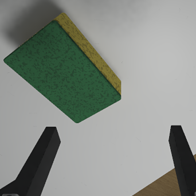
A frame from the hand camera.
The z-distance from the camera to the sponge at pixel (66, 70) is 19.1 cm.
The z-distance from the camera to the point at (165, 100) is 24.7 cm.
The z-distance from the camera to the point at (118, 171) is 35.8 cm.
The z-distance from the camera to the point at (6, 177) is 39.3 cm.
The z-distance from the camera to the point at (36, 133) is 31.1 cm.
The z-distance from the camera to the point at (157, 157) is 32.5 cm.
